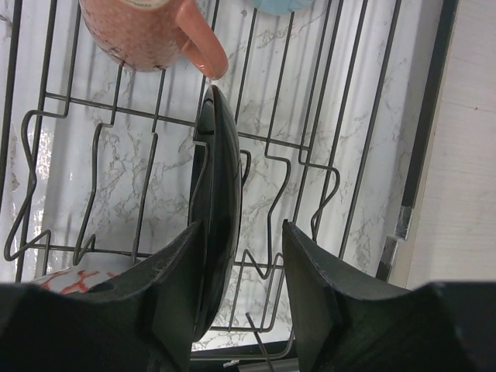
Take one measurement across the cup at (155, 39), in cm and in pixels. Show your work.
Real span: about 7.6 cm
Edges: (94, 39), (218, 39)
Span in pixels = 218 - 94 = 124 px
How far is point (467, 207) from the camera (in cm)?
27.0
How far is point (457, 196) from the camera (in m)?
0.265
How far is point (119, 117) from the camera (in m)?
0.240
